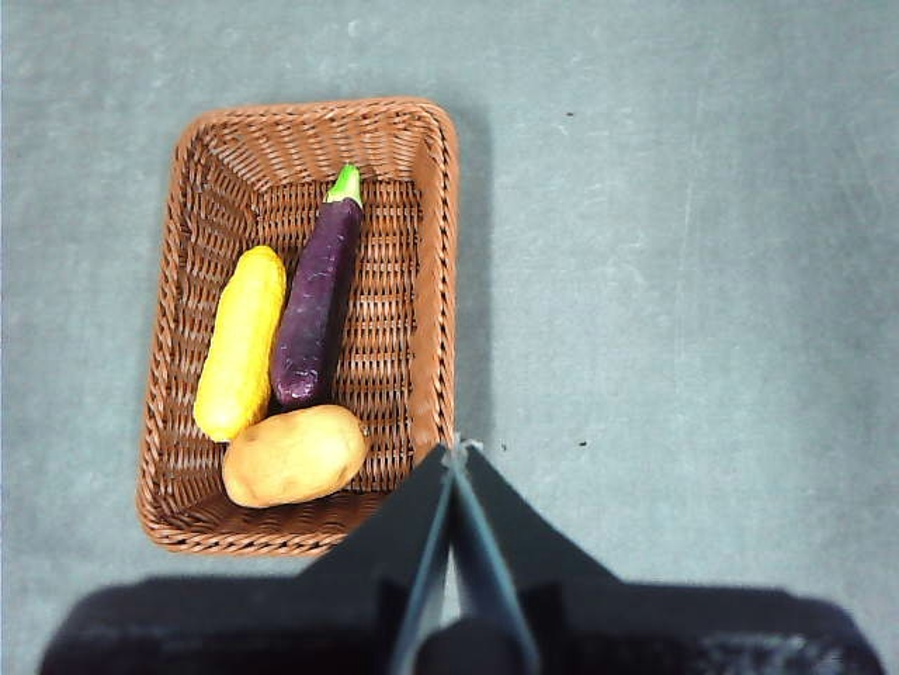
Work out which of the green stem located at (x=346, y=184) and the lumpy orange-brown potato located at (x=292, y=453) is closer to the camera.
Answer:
The lumpy orange-brown potato
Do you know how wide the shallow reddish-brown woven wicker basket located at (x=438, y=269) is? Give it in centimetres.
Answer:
19.0 centimetres
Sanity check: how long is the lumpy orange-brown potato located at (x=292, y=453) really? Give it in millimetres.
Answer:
86 millimetres
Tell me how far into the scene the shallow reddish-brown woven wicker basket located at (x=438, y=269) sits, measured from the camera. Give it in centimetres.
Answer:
40.3 centimetres
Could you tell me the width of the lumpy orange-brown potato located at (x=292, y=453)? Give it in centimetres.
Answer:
5.3 centimetres
